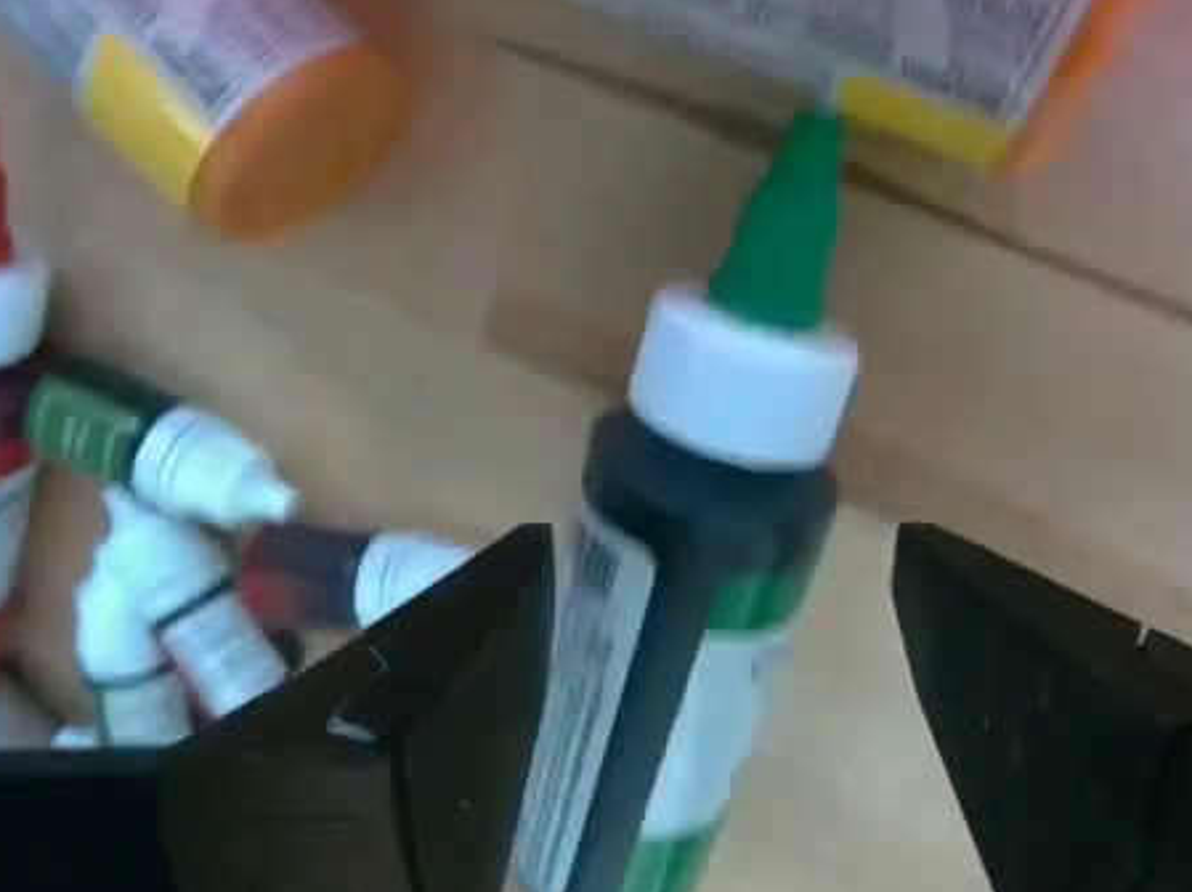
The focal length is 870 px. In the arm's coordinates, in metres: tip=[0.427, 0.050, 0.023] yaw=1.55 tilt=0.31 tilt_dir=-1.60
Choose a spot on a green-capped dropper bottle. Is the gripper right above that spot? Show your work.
Green-capped dropper bottle: at (710, 489)
Going straight down, the gripper lands at: (746, 572)
Error right in the image ≈ -0.004 m
Error up in the image ≈ 0.012 m
Image right, in the arm's axes = (cos(yaw), sin(yaw)) = (cos(1.55), sin(1.55)) = (0.021, 1.000)
Image up, in the arm's axes = (-sin(yaw), cos(yaw)) = (-1.000, 0.021)
Move = error right × image right + error up × image up = -0.004 × (0.021, 1.000) + 0.012 × (-1.000, 0.021) = (-0.012, -0.004) m
New position = tip + move = (0.427, 0.050) + (-0.012, -0.004) = (0.415, 0.046) m
Distance to move = √((-0.012)² + (-0.004)²) = 0.013 m
Lined up (within 0.02 m)? 0.013 < 0.02, so yes
